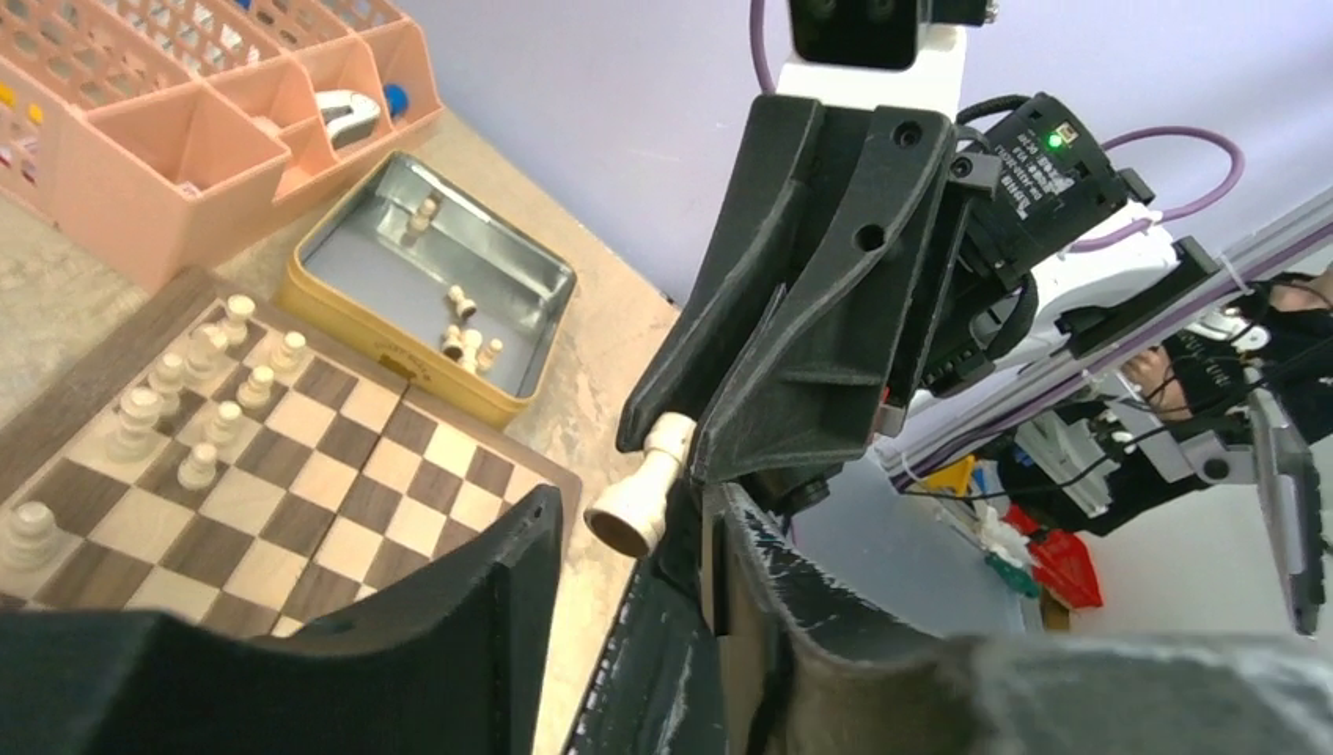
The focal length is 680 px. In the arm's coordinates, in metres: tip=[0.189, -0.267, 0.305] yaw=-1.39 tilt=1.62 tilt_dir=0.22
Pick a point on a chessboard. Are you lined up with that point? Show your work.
Chessboard: at (368, 478)
Going straight down, the gripper lands at: (641, 498)
Offset right in the image ≈ -0.025 m
Offset up in the image ≈ 0.160 m
Image right, in the arm's axes = (cos(yaw), sin(yaw)) = (cos(-1.39), sin(-1.39)) = (0.180, -0.984)
Image up, in the arm's axes = (-sin(yaw), cos(yaw)) = (0.984, 0.180)
Move = offset right × image right + offset up × image up = -0.025 × (0.180, -0.984) + 0.160 × (0.984, 0.180) = (0.153, 0.053) m
Goal = tip + move = (0.189, -0.267) + (0.153, 0.053) = (0.342, -0.214) m
Distance to move = √(0.153² + 0.053²) = 0.162 m
Lined up (within 0.02 m)? 0.162 ≥ 0.02, so no
